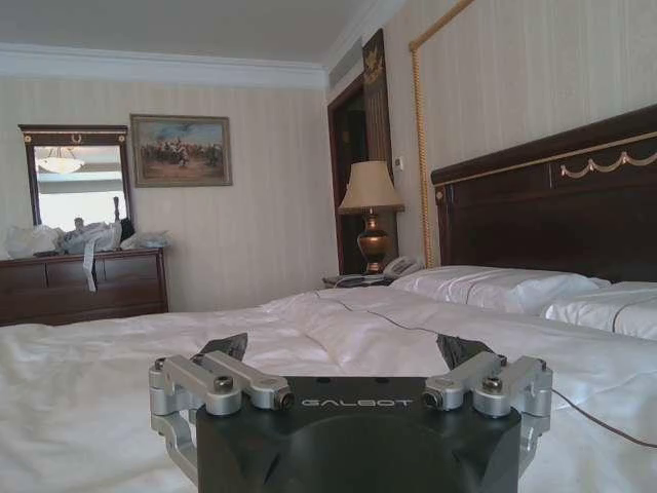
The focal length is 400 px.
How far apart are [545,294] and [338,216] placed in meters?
2.681

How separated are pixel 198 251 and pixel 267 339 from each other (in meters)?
2.631

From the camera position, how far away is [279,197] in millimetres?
3810

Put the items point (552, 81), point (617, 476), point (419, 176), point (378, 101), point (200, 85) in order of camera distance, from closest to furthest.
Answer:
1. point (617, 476)
2. point (552, 81)
3. point (419, 176)
4. point (378, 101)
5. point (200, 85)

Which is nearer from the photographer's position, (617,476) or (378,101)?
(617,476)

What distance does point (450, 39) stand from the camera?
2.128 meters

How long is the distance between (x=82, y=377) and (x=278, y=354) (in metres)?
0.440

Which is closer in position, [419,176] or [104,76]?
[419,176]

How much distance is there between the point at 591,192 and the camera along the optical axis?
1.397 meters

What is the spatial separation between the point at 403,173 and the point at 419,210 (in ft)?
1.017

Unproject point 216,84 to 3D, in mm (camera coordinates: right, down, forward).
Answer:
(-969, -1486, 3616)

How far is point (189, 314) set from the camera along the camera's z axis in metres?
1.596

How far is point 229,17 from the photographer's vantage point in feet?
9.713

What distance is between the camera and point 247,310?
1.701 m

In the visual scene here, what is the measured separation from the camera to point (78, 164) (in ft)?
10.582

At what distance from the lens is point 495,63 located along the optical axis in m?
1.837

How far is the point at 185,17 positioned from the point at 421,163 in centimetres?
202.4

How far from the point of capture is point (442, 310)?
0.976 meters

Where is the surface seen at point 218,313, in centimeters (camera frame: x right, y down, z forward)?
(-43.4, 26.7, 165.7)

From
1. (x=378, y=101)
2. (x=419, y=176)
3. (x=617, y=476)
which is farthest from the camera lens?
(x=378, y=101)

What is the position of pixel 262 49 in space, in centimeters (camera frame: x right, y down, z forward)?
(-53.6, -174.9, 350.7)

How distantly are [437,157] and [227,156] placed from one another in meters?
2.049

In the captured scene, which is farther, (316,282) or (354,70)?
(316,282)
